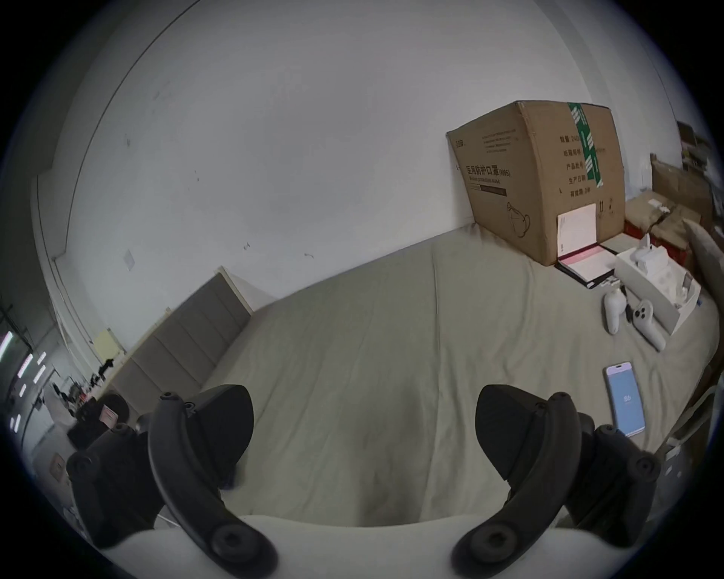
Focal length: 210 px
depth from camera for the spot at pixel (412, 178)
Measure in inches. 37.7
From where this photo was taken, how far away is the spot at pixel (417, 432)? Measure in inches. 12.8
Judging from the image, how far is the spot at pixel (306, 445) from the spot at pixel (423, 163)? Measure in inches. 46.7
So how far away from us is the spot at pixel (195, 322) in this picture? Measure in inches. 34.9
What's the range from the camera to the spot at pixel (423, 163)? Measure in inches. 36.1
